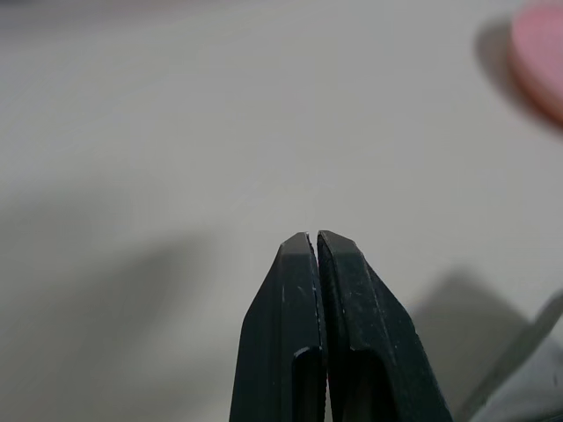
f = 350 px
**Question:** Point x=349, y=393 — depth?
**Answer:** ~2.5 inches.

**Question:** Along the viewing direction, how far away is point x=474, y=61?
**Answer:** ~12.6 inches.

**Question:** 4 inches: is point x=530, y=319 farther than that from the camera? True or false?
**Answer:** True.

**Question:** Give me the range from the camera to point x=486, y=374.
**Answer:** ~6.4 inches.

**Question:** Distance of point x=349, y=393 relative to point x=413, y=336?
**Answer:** ~0.6 inches.

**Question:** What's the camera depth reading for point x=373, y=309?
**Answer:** ~2.5 inches.

